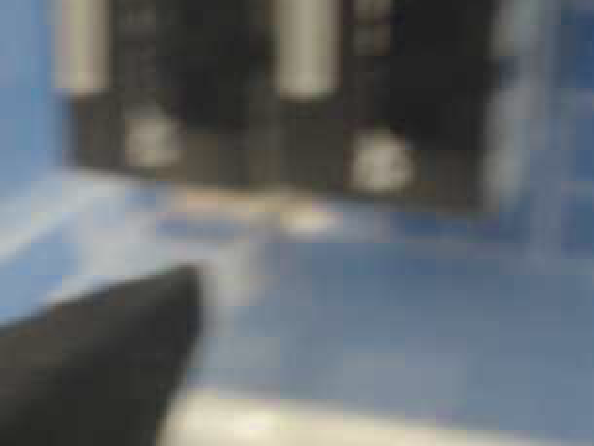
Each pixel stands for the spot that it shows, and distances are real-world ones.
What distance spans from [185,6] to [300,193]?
0.045 m

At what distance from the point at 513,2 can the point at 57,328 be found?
14.5 centimetres

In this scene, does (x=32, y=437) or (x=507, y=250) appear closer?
(x=32, y=437)

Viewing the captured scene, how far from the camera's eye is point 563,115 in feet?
0.982

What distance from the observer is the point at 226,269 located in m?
0.341

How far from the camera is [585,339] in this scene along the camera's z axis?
1.041 ft

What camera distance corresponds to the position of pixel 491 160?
25.2cm

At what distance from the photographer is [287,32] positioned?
0.257 m

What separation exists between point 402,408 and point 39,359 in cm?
23.0

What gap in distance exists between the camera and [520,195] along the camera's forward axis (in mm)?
310

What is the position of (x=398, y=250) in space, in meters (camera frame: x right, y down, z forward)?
(0.026, 0.007, 0.326)

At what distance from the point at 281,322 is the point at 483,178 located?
104mm

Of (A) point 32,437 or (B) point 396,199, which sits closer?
(A) point 32,437

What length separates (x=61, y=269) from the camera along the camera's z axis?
1.175 ft

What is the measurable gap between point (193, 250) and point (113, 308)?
0.214 m

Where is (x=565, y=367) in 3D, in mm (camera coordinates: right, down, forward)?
(69, 37, 320)

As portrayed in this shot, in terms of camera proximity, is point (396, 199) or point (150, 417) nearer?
point (150, 417)

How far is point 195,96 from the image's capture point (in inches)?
10.58

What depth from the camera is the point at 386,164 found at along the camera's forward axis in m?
0.260

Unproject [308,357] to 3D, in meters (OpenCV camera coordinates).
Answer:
(0.003, 0.036, 0.340)
